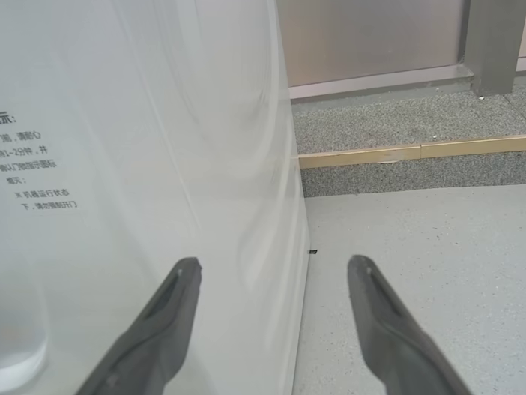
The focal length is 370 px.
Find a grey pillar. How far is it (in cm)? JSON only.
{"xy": [497, 6], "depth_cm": 84.9}
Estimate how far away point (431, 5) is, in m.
0.985
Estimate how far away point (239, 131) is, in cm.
33.0
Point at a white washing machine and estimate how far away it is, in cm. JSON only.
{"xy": [48, 81], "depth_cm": 13.7}
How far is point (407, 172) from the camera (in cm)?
85.9
